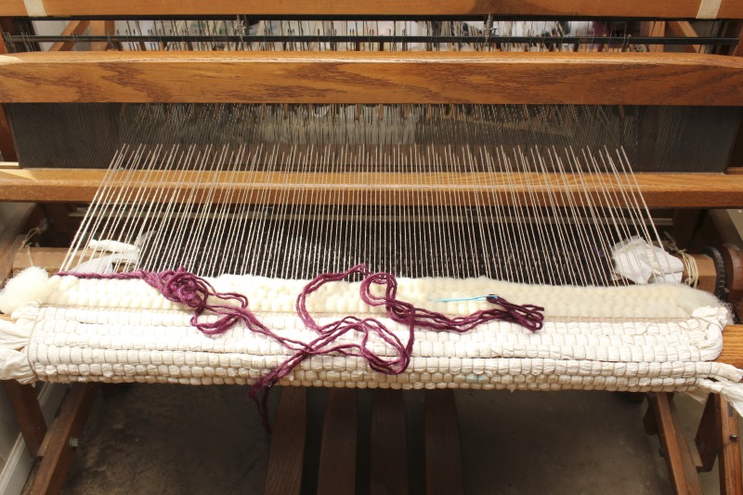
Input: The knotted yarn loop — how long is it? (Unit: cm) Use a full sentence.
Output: Measured along its longest side, the knotted yarn loop is about 53.0 centimetres.
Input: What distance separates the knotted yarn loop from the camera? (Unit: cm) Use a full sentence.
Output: Seen from the camera, the knotted yarn loop lies at a depth of 90.4 centimetres.
